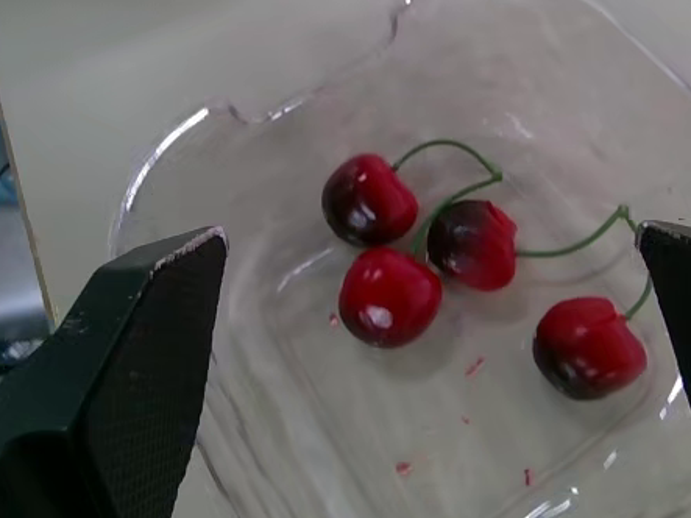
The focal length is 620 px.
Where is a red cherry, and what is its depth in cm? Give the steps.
Pixel: (390, 295)
Edge pixels: (345, 277), (431, 321)
Size in the image = √((431 − 345)² + (321 − 277)²) = 97 px
Physical size ≈ 3.1 cm
Distance = focal length × physical size ÷ size in the image = 620 × 3.1 ÷ 97 = 19.8 cm
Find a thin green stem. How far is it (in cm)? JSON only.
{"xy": [495, 178], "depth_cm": 22.6}
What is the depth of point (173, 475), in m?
0.073
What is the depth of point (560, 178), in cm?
22.4
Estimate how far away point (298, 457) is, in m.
0.194
